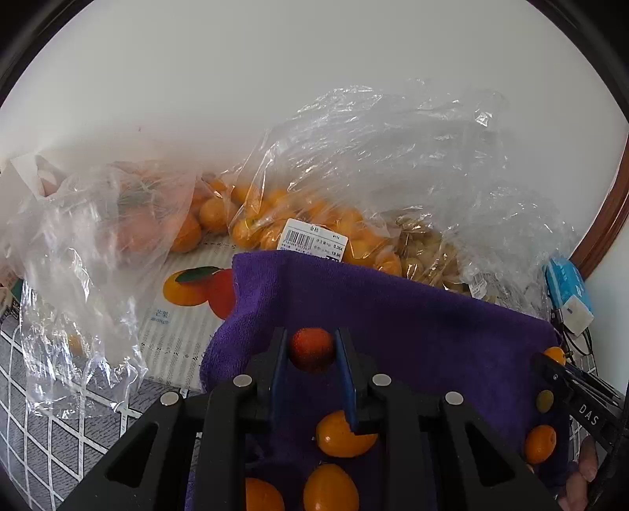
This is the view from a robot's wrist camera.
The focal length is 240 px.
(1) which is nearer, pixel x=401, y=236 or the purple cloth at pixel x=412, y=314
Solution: the purple cloth at pixel x=412, y=314
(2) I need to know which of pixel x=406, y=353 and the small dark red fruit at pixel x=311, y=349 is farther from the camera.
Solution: pixel x=406, y=353
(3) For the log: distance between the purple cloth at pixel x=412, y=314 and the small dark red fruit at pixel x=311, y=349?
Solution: 113 mm
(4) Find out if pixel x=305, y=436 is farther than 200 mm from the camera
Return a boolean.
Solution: false
